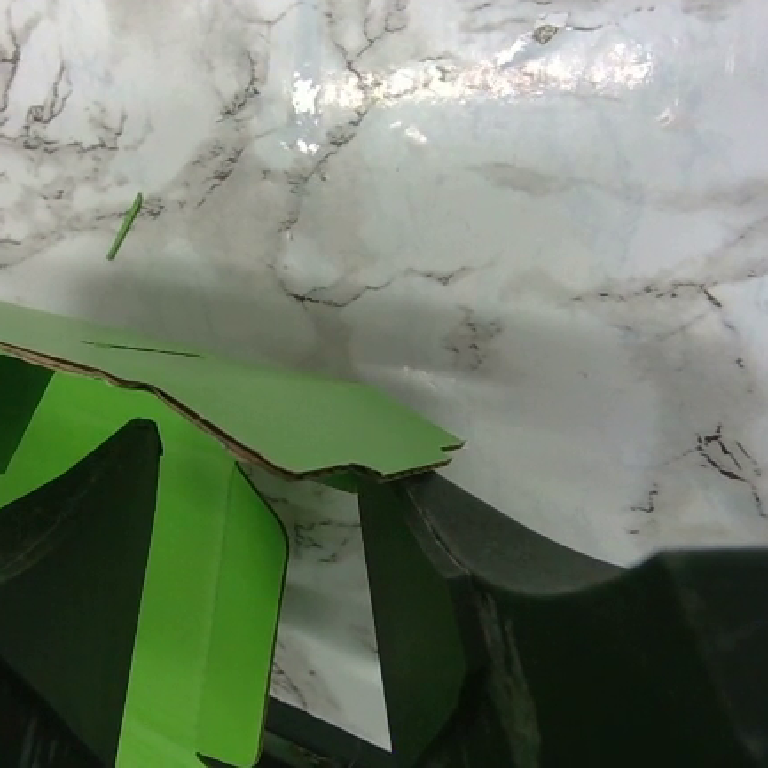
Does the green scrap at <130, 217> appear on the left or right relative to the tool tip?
left
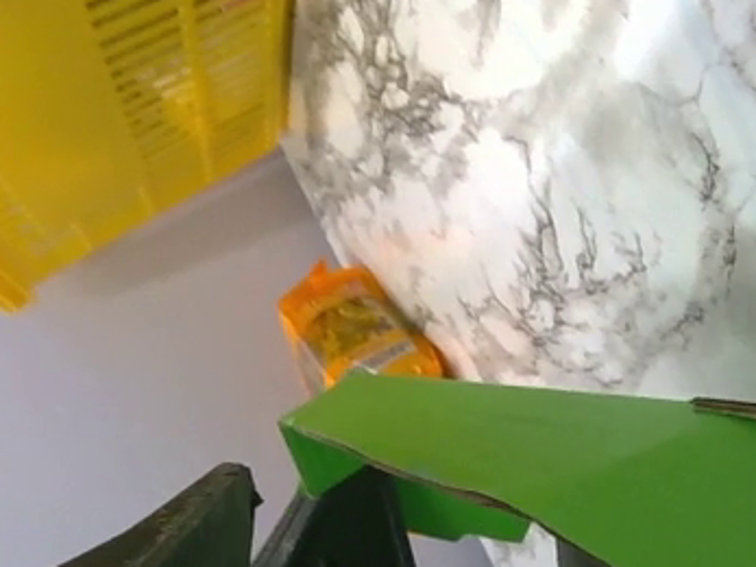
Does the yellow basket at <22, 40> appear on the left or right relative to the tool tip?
left
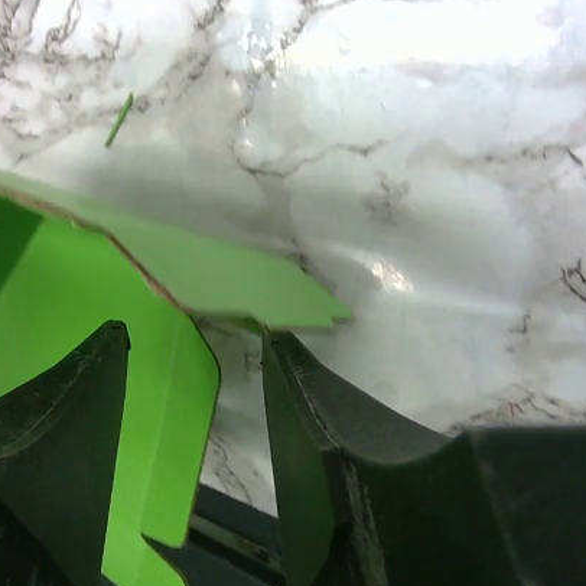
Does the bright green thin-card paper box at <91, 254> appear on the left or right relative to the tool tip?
left
